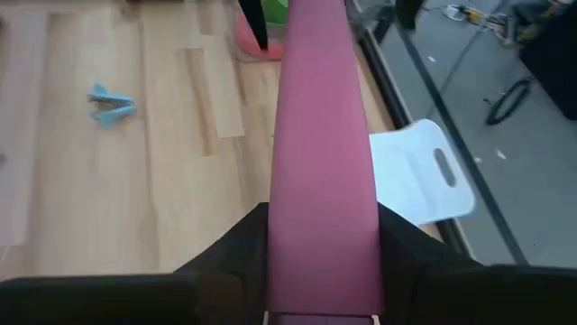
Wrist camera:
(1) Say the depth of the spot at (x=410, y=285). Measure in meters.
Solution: approx. 0.065 meters
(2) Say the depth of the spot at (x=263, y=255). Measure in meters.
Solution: approx. 0.081 meters
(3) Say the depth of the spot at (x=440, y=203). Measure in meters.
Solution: approx. 0.415 meters
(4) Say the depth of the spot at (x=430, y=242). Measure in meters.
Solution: approx. 0.072 meters
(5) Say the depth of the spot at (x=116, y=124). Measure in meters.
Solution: approx. 0.409 meters
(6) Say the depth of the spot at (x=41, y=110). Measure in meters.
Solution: approx. 0.397 meters
